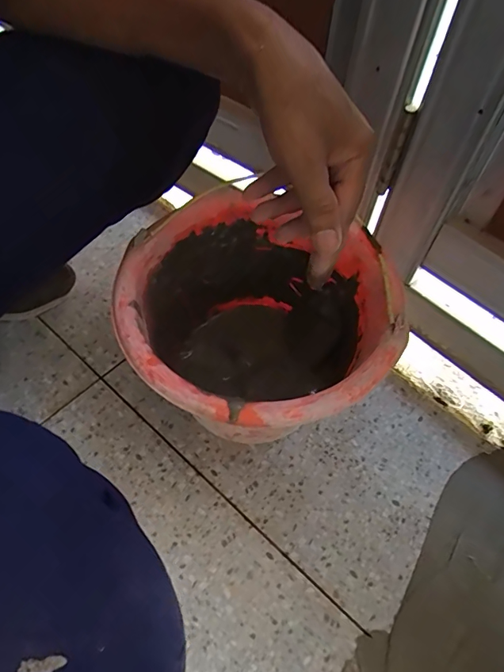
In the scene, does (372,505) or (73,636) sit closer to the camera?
(73,636)

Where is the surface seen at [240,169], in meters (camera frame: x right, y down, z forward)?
(-0.017, -0.251, 0.683)

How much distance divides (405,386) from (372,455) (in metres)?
0.121

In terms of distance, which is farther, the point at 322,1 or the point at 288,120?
the point at 322,1

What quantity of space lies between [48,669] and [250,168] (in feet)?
2.122

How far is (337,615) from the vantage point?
18.37 inches

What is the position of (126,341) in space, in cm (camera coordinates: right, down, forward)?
(-11.3, 0.5, 40.9)

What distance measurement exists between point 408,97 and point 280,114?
251mm

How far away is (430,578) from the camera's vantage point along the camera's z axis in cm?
49.4

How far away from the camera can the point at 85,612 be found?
118 millimetres

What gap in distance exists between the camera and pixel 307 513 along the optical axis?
523 millimetres

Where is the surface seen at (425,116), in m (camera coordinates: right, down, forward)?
(0.175, -0.223, 0.459)

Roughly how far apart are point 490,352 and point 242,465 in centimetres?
34.9

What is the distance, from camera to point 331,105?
29.6 centimetres

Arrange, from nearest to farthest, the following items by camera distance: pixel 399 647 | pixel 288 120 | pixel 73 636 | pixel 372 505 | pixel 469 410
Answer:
pixel 73 636
pixel 288 120
pixel 399 647
pixel 372 505
pixel 469 410

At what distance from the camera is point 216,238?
1.783 ft

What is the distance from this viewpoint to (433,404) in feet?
2.028

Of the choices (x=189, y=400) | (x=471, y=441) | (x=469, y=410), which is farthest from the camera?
(x=469, y=410)

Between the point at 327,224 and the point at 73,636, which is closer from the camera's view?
the point at 73,636

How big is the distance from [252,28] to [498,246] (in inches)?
14.50

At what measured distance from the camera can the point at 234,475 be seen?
1.776 ft

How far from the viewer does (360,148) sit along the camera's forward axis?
30.3 centimetres

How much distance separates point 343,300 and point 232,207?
173mm
